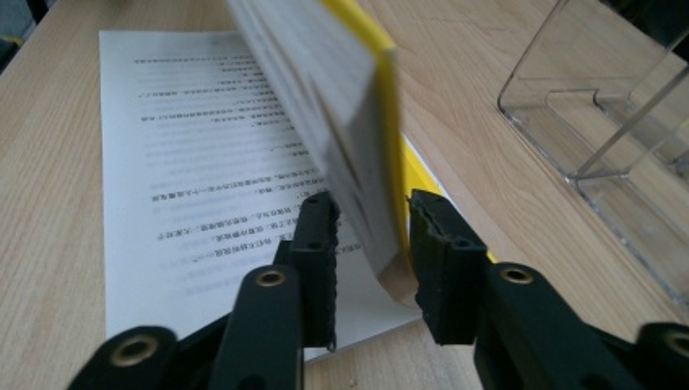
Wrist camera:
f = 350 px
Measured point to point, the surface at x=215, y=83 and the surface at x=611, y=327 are 24.3 cm apart.
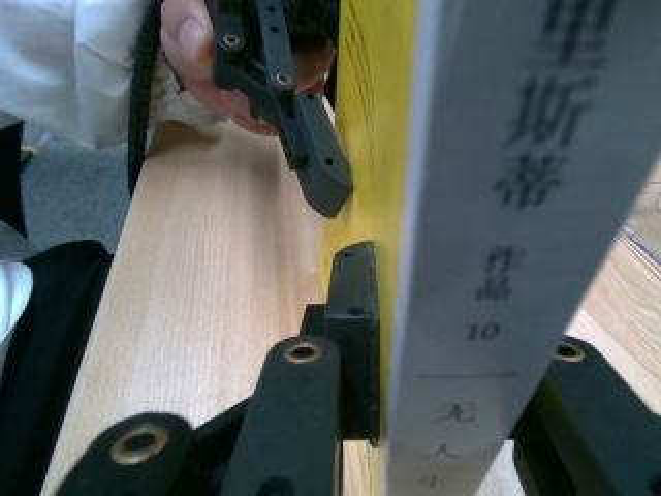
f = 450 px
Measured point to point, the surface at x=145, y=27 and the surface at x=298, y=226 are 13.4 cm apart.
